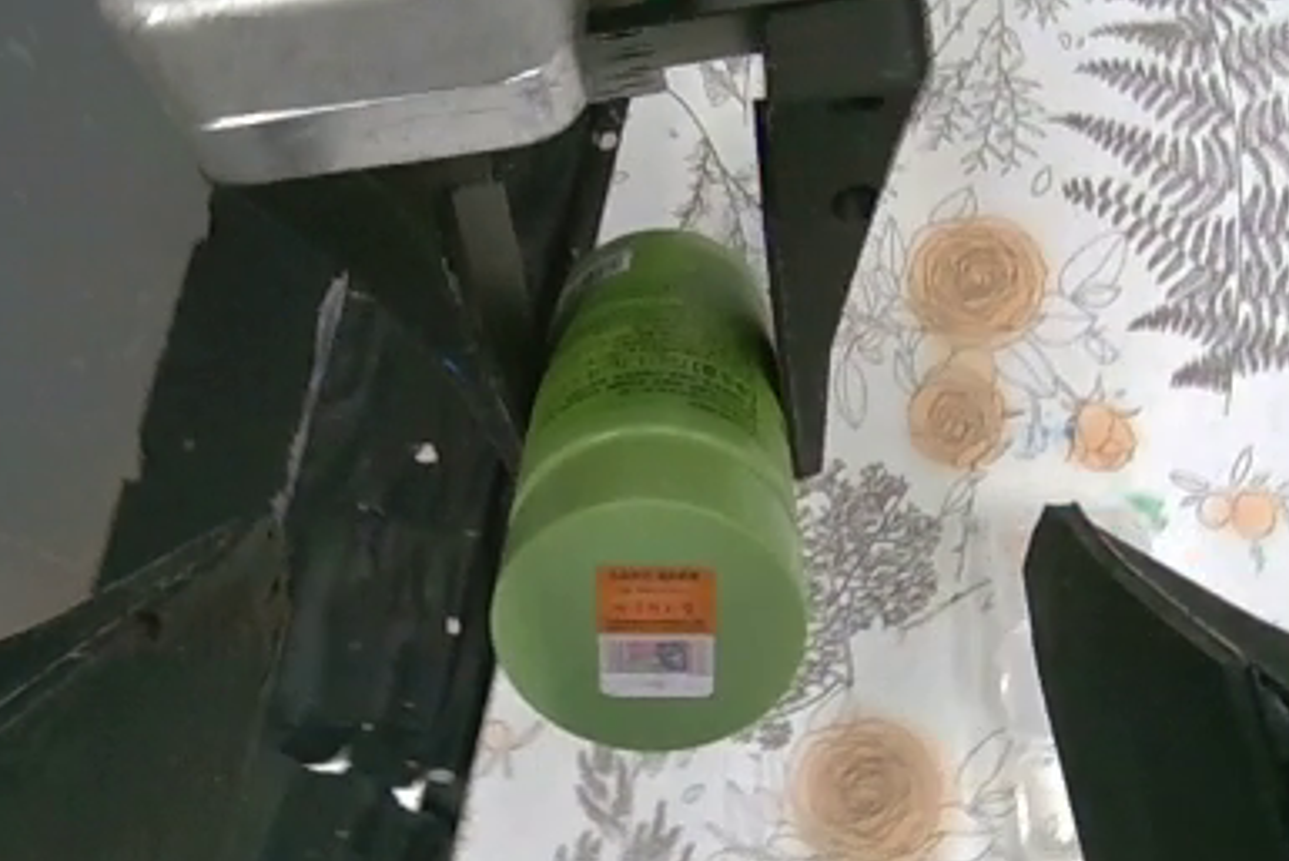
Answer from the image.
Prompt: What's the minimum gripper opening that fits around the green pill bottle? (in cm) Answer in JSON.
Response: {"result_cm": 4.4}

Prompt: the depth at the green pill bottle? (in cm) Answer in JSON.
Response: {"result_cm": 20.3}

